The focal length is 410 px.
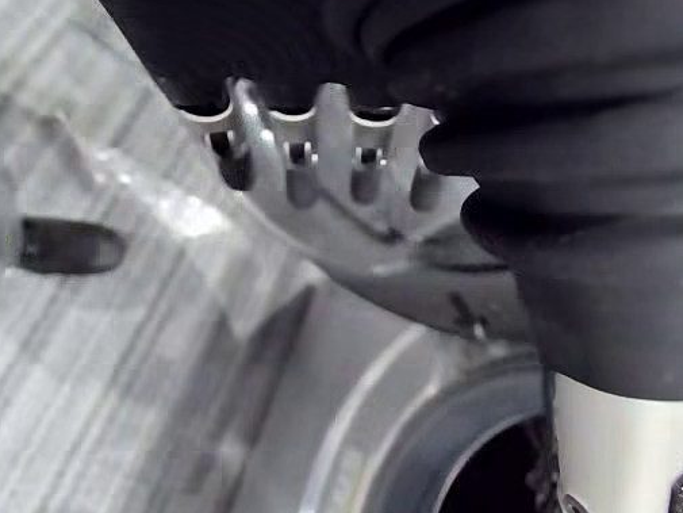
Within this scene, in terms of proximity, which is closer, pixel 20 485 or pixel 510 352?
pixel 510 352

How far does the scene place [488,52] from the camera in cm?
5.1

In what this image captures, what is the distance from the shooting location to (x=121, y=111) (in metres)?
0.571

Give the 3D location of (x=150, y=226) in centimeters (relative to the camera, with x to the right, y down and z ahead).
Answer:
(-26.4, -4.0, 57.3)

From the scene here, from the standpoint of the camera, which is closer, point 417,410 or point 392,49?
point 392,49

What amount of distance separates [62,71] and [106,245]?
0.757ft

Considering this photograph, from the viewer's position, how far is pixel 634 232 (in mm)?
53

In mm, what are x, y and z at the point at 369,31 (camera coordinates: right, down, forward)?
(4, -35, 65)

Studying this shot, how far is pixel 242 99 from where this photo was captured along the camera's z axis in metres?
0.126

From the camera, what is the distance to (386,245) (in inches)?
12.09

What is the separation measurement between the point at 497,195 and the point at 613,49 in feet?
0.081

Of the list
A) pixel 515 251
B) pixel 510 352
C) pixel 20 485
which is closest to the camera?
pixel 515 251

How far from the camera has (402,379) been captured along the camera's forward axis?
39.8 cm

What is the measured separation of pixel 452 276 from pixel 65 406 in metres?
0.483

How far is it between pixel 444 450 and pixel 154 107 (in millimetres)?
575

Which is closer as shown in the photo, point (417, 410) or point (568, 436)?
point (568, 436)

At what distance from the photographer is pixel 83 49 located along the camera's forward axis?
0.556m

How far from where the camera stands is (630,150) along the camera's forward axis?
0.158 ft

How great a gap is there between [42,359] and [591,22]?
601 millimetres

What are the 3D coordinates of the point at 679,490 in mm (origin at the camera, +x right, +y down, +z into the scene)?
(93, 64, 110)

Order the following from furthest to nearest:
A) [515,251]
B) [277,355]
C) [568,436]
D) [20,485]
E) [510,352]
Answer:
[277,355]
[20,485]
[510,352]
[568,436]
[515,251]

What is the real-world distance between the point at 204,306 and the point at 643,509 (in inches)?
21.98

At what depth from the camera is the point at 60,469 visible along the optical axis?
0.479m
